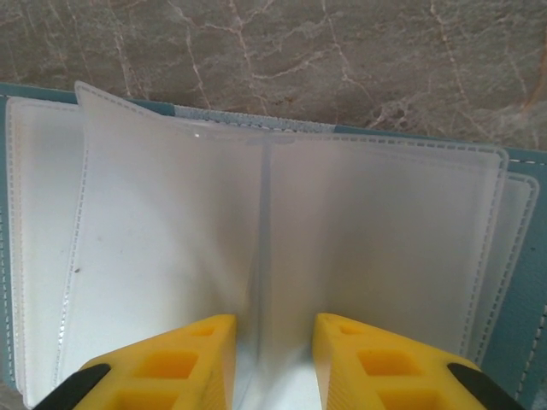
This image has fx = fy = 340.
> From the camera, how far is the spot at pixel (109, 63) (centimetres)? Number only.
9
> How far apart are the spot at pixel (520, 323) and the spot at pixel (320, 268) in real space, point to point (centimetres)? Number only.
5
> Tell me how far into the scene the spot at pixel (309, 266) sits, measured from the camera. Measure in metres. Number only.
0.08
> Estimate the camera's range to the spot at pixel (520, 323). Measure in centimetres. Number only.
8
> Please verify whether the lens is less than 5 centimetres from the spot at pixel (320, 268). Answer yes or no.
no
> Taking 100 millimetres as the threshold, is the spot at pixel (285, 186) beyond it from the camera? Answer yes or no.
no
